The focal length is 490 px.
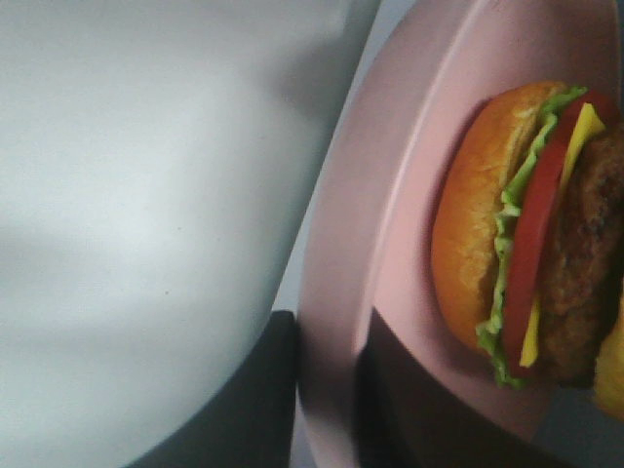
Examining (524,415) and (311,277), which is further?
(524,415)

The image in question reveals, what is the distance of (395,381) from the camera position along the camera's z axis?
76mm

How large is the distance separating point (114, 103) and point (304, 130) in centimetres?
8.0

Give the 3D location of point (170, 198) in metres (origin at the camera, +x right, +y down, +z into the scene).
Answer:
(-0.051, -0.006, 0.175)

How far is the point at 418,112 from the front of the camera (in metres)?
0.081

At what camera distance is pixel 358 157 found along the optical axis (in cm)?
9.0

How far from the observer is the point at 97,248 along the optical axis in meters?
0.160

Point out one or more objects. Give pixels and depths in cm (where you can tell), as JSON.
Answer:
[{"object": "burger", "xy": [526, 223]}, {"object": "pink plate", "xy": [391, 195], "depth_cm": 8.1}]

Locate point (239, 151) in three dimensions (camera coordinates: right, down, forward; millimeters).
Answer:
(-29, -25, 192)

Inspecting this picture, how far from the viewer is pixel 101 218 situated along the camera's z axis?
0.159 m

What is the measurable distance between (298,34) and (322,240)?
13.3 cm

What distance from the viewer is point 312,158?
0.214 metres

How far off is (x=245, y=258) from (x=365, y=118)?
0.120 metres

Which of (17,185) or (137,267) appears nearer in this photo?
(17,185)

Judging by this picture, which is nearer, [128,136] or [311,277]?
[311,277]

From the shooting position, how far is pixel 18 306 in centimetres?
14.7

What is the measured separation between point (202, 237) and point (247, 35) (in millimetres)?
78

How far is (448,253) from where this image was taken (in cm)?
14.9
